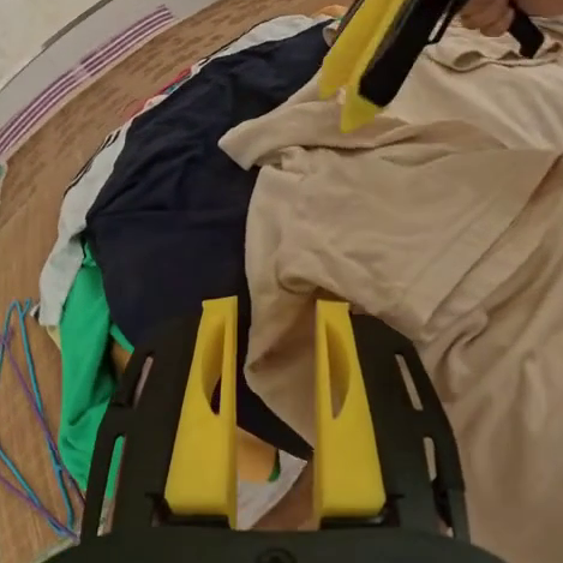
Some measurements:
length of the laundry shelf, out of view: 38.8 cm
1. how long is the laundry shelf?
38.8 cm
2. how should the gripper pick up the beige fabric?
pinch an edge and lift gently
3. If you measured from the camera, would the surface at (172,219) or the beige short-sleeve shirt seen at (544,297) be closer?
the beige short-sleeve shirt seen at (544,297)
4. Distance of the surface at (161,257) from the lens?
0.306 m
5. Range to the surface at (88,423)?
0.217 m
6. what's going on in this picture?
two yellow and black grippers are over a pile of clothes, with beige, navy, green and white fabric, and some blue and purple hangers or wires off to the left.
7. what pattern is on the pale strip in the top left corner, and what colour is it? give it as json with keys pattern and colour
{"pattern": "stripes", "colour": "purple"}
